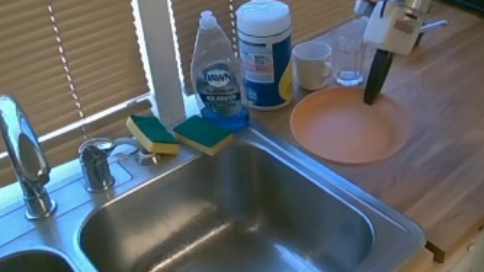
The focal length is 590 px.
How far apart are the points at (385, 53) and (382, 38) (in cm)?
7.7
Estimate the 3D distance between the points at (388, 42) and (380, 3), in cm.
6.6
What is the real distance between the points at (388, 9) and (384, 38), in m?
0.046
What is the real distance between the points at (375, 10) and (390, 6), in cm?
2.4
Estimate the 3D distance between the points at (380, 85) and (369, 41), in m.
0.118
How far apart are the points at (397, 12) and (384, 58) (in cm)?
9.5
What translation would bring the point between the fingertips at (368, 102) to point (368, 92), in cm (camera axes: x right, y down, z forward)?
-0.1, -1.8, -1.0
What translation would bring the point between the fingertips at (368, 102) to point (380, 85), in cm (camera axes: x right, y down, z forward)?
1.9, -3.1, -1.3
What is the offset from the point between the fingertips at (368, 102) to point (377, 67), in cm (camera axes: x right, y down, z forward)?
1.3, -6.1, -2.4
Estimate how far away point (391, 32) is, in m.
0.942
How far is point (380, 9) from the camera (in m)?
0.914
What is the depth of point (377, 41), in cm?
91.6
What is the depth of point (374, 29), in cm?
91.9
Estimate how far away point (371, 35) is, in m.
0.920
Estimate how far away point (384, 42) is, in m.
0.925
